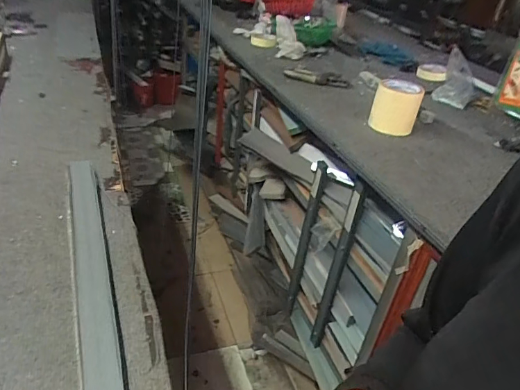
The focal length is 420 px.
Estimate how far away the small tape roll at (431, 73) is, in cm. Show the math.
Endpoints: (416, 70), (446, 74)
Actual span ≈ 9.4 cm
Span in the image = √((446 − 416)² + (74 − 70)²) = 30 px
Distance from the camera = focal length × actual span ÷ span in the image = 420 × 9.4 ÷ 30 = 131.6 cm
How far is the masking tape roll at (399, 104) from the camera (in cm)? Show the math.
Endpoints: (404, 80), (386, 135)
Actual span ≈ 12.6 cm
Span in the image = √((404 − 386)² + (135 − 80)²) = 58 px
Distance from the camera = focal length × actual span ÷ span in the image = 420 × 12.6 ÷ 58 = 91.2 cm
